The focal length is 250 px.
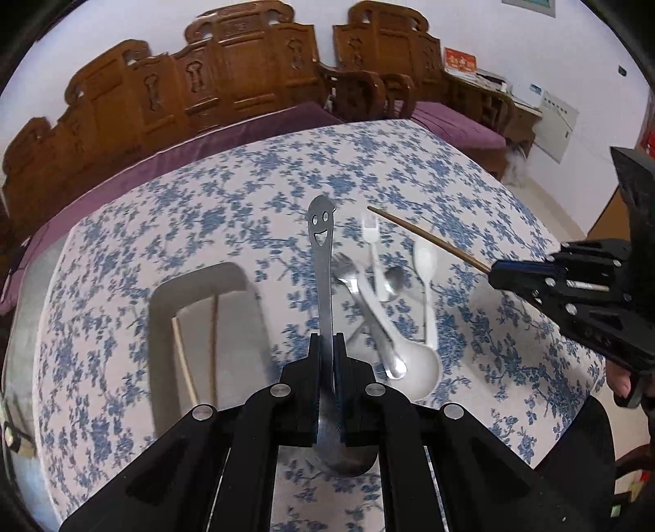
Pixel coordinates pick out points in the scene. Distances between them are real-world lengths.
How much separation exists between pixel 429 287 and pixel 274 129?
88.8cm

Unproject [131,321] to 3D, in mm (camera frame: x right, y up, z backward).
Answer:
(-278, -61, -274)

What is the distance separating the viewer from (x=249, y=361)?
25.0cm

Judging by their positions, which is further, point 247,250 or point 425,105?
point 425,105

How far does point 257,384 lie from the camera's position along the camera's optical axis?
0.772ft

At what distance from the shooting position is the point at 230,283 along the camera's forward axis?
0.286 m

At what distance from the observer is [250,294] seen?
29.6 cm

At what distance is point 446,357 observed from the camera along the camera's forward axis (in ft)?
0.806

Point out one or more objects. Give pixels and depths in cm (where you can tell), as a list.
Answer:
- white plastic fork (371, 233): 34.8 cm
- steel fork (348, 274): 30.9 cm
- blue-flowered cloth (246, 197): 41.3 cm
- smiley-face handle (321, 242)
- grey tray (164, 295): 25.2 cm

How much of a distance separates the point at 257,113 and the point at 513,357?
1285mm

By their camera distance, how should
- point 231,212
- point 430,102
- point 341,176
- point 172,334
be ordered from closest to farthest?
point 172,334 < point 231,212 < point 341,176 < point 430,102

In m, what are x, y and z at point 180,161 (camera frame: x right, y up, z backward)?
(-0.566, 0.453, -0.774)

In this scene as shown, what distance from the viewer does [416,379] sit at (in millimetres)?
234

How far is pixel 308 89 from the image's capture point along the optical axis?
3.233 ft

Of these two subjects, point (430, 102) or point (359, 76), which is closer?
point (359, 76)

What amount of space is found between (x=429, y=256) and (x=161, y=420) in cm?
37.3

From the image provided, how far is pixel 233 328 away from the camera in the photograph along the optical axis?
27.1cm

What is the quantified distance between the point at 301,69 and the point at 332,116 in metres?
0.366
